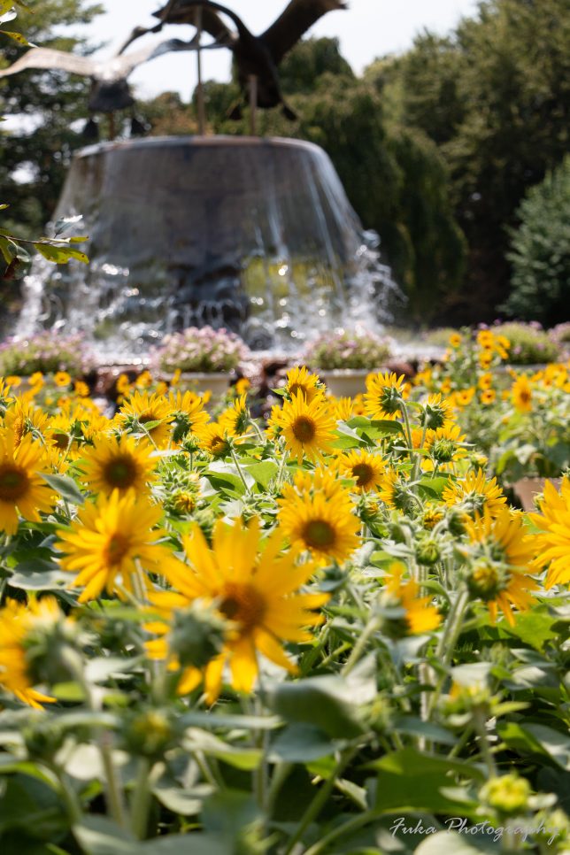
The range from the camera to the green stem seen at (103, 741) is 98.8 cm.
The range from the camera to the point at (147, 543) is 103.5 cm.
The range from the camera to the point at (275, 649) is 101.4 cm.
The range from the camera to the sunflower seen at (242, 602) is 101.7 cm.
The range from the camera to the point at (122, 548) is 103.0 cm.
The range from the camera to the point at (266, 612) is 101.7 cm.
